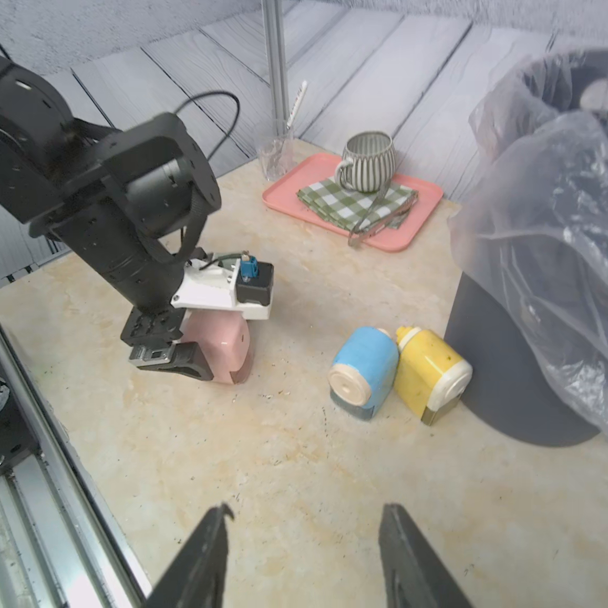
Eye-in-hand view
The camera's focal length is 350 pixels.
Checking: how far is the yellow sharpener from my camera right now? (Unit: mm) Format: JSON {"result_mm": 355}
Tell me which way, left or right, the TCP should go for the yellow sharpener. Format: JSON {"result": "right"}
